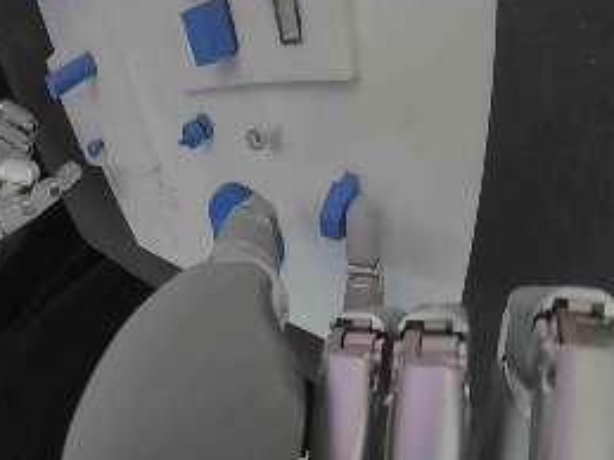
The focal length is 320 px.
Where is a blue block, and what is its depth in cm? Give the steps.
Position in the image: (209, 32)
Edge pixels: (203, 5), (219, 59)
Apparent size = √((219 - 203)² + (59 - 5)²) = 56 px
True size ≈ 2.1 cm
Depth = focal length × true size / apparent size = 320 × 2.1 / 56 = 12.0 cm
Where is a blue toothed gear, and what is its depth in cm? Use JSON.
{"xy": [226, 197], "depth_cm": 20.4}
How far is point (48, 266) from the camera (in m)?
1.036
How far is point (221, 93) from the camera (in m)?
0.167
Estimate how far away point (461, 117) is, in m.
0.105
